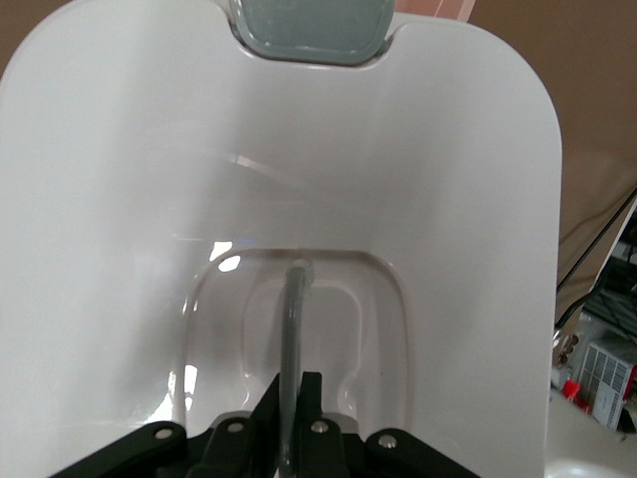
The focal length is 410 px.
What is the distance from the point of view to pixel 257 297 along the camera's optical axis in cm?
18.2

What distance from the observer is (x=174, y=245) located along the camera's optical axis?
0.17 metres

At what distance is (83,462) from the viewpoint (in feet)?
0.33

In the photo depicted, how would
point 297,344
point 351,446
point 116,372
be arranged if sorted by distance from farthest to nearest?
point 116,372
point 297,344
point 351,446

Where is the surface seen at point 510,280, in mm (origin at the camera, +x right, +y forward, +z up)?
(86, 182, -19)

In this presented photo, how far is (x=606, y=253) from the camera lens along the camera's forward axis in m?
0.73

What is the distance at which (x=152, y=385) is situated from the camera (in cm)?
17.8

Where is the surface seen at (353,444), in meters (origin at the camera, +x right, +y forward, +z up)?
(0.010, 0.114, -0.058)

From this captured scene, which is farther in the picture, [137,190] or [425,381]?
[425,381]

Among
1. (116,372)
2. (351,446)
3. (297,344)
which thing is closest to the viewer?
(351,446)

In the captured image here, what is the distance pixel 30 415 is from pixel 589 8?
2.466ft

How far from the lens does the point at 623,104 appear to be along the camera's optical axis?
2.093 ft

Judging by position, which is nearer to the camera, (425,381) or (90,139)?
(90,139)

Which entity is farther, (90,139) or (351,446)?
(90,139)

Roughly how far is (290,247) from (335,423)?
81 mm

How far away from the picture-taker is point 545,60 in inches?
22.56

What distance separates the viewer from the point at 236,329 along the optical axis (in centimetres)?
18.3

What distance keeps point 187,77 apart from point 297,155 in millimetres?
52

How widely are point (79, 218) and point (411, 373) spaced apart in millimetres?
156

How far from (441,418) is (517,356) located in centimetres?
4.5

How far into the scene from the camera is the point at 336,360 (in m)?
0.19

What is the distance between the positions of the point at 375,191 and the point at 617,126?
2.207 feet

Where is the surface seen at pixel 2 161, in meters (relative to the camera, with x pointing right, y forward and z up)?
(-0.114, 0.146, 0.028)
